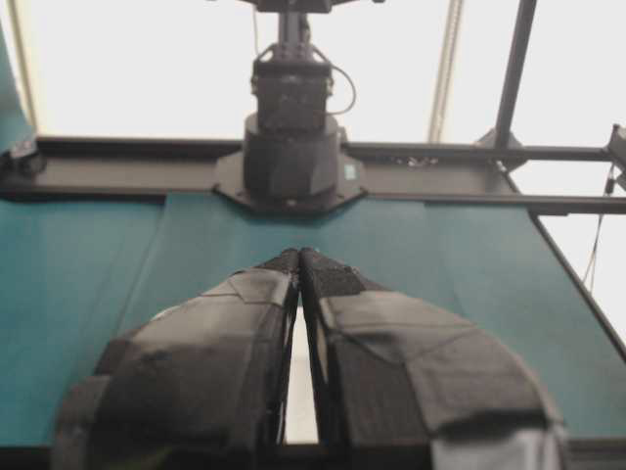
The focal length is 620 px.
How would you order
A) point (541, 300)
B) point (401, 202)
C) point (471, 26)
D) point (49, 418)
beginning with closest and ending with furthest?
point (49, 418), point (541, 300), point (401, 202), point (471, 26)

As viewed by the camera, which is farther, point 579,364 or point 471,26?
point 471,26

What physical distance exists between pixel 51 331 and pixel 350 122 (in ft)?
3.141

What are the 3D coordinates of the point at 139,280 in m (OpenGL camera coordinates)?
(-0.167, -0.051, -0.642)

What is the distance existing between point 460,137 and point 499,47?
0.210 meters

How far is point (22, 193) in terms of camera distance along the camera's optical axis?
2.643ft

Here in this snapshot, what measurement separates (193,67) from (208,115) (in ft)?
0.360

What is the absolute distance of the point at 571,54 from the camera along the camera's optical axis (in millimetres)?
1359

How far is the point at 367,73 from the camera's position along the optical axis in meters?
1.350

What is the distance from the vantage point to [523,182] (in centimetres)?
96.5

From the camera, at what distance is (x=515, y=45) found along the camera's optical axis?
34.24 inches

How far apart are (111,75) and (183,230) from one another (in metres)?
0.762

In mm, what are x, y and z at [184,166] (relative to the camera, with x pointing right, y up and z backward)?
(-165, 91, -880)

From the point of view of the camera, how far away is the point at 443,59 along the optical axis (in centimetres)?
133.2

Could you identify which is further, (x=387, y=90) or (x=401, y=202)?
(x=387, y=90)

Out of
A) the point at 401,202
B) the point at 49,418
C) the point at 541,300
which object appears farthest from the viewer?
the point at 401,202

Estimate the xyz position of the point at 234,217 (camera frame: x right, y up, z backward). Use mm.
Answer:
(-82, 16, -758)

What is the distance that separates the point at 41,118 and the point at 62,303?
933 mm

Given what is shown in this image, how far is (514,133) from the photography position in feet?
3.061

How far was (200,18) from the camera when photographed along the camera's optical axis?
1.284 metres

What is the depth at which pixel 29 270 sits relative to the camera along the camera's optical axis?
660 mm

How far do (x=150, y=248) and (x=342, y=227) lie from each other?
0.739ft

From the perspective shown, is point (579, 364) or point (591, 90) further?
point (591, 90)
